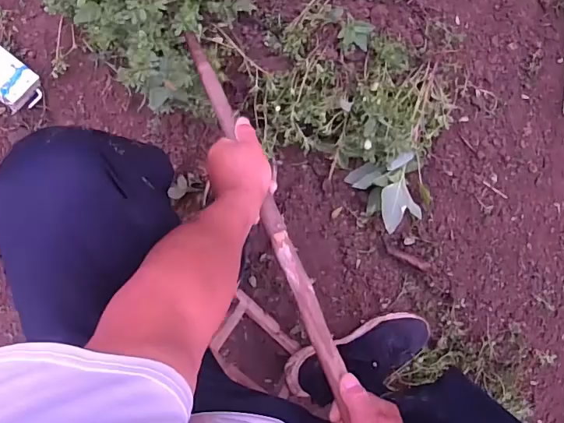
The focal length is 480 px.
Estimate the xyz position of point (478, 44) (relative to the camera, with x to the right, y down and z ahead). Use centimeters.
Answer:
(36.7, -30.4, 78.7)

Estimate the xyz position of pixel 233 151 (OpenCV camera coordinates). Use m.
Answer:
(-0.055, -0.069, 0.552)

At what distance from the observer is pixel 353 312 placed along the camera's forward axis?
2.732 feet

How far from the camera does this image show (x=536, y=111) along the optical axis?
2.700 ft

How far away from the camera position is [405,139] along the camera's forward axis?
2.321 ft

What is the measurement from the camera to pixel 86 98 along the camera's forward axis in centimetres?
75.8

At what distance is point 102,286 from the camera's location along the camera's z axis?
339mm

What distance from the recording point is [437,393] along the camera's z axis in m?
0.627

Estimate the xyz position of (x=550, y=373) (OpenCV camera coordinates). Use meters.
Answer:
(0.638, 0.357, 0.940)

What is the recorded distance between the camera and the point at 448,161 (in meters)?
0.783

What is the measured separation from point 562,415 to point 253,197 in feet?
3.437

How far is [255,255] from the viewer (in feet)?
2.673

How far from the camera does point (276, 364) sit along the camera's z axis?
0.841 m
